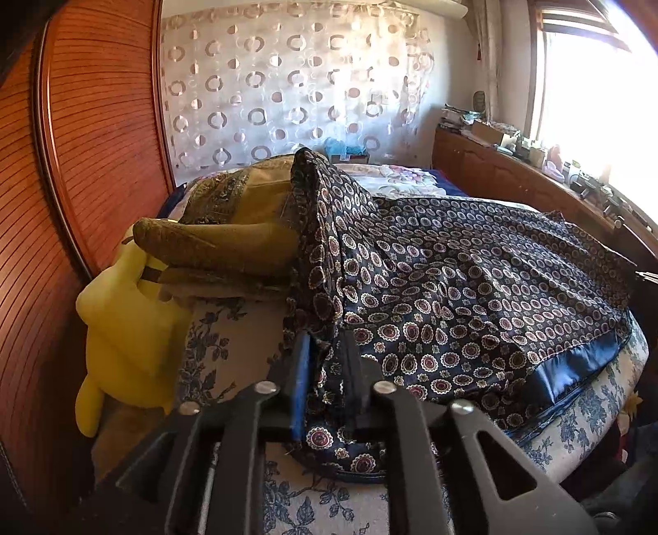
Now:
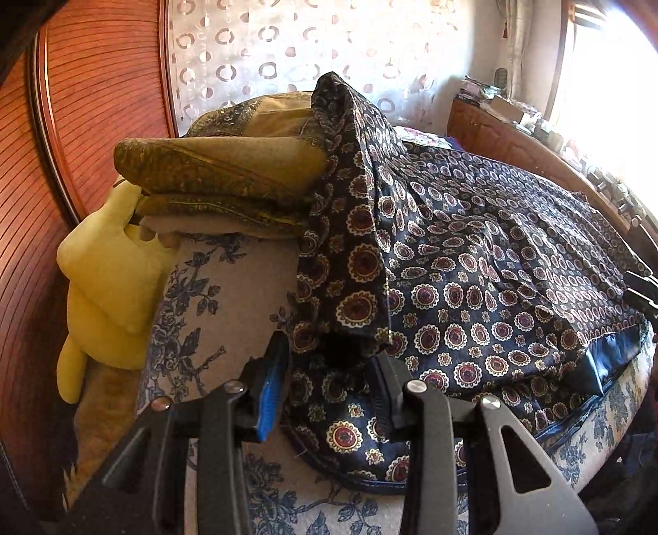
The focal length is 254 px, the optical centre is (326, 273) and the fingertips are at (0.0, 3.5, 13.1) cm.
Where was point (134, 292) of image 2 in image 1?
[150, 340]
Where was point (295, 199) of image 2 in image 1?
[279, 273]
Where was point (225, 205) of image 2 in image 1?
[229, 278]
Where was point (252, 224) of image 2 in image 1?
[250, 290]
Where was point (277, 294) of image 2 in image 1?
[271, 343]
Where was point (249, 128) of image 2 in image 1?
[241, 203]
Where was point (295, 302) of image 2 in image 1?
[282, 349]
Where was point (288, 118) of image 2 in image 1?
[272, 193]
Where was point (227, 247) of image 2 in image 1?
[232, 307]
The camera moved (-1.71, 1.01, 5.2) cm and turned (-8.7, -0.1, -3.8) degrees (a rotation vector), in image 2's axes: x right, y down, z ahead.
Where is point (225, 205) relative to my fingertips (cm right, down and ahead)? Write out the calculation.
In image 1: (229, 278)
Lens distortion: too large to triangulate
Depth ≈ 13.6 cm
Right of the camera ≈ -5.9 cm
Down from the camera ≈ -4.0 cm
Offset = (right, down, depth) - fingertips = (-5.9, -4.0, 13.6) - (0.0, 3.5, 13.1) = (-5.9, -7.5, 0.5) cm
Would closing now pinch that exact spot? no
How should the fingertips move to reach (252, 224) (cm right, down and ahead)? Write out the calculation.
In image 1: (250, 290)
Lens distortion: too large to triangulate
Depth ≈ 14.8 cm
Right of the camera ≈ -4.5 cm
Down from the camera ≈ -3.0 cm
Offset = (right, down, depth) - fingertips = (-4.5, -3.0, 14.8) - (0.0, 3.5, 13.1) = (-4.5, -6.5, 1.7) cm
Would closing now pinch that exact spot? no
